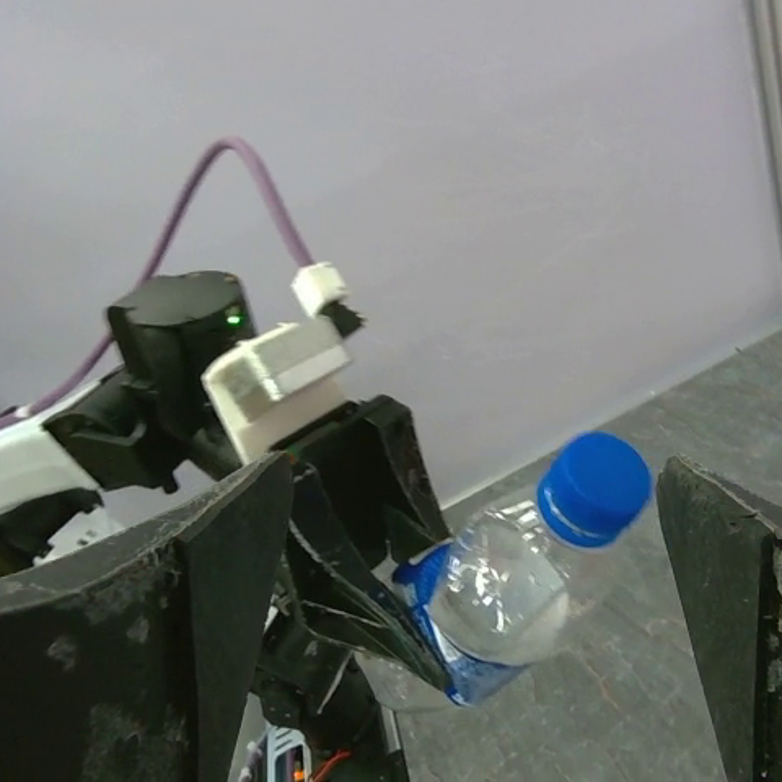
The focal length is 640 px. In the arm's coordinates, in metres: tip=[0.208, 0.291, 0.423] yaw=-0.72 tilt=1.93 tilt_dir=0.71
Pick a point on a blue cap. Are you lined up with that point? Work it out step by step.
Blue cap: at (595, 487)
Going straight down, the gripper lands: below the picture
Offset right in the picture ≈ 0.023 m
Offset up in the picture ≈ 0.028 m
Picture right, in the arm's axes = (cos(yaw), sin(yaw)) = (cos(-0.72), sin(-0.72)) = (0.752, -0.659)
Picture up, in the arm's axes = (-sin(yaw), cos(yaw)) = (0.659, 0.752)
Move = offset right × picture right + offset up × picture up = 0.023 × (0.752, -0.659) + 0.028 × (0.659, 0.752) = (0.036, 0.006) m
Target = tip + move = (0.208, 0.291) + (0.036, 0.006) = (0.244, 0.297) m
Length of the move = √(0.036² + 0.006²) = 0.036 m
Lined up (within 0.02 m)? 0.036 ≥ 0.02, so no
